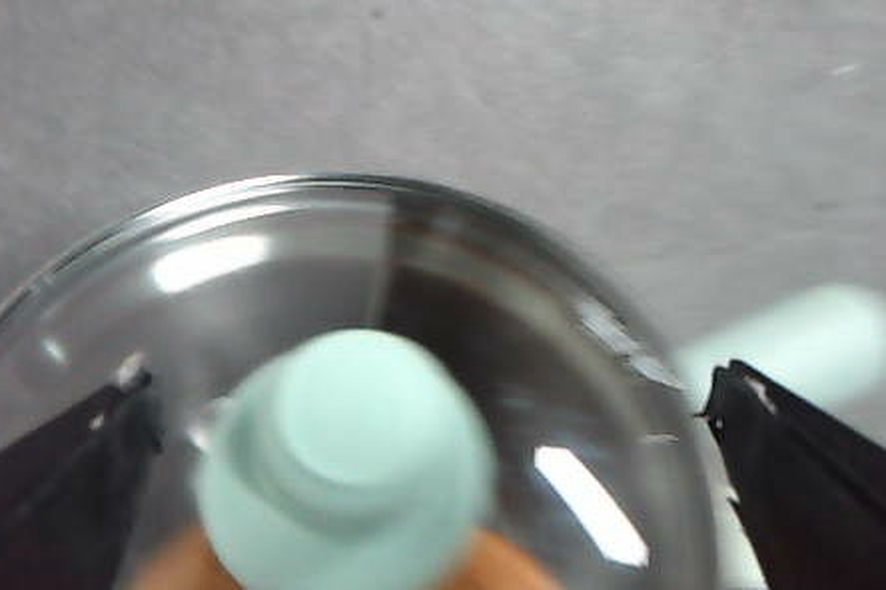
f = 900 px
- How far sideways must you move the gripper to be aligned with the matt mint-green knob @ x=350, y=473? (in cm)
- Probably 1.4 centimeters to the left.
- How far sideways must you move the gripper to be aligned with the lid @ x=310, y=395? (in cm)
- Probably 2.1 centimeters to the left.
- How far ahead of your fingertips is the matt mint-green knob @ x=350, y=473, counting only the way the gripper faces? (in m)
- 0.007 meters from the fingertips.
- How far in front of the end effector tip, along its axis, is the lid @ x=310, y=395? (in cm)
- It's 1.4 centimeters.
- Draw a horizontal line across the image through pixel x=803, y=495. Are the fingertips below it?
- No.
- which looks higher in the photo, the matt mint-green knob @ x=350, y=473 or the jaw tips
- In the photo, the jaw tips appear higher than the matt mint-green knob @ x=350, y=473.
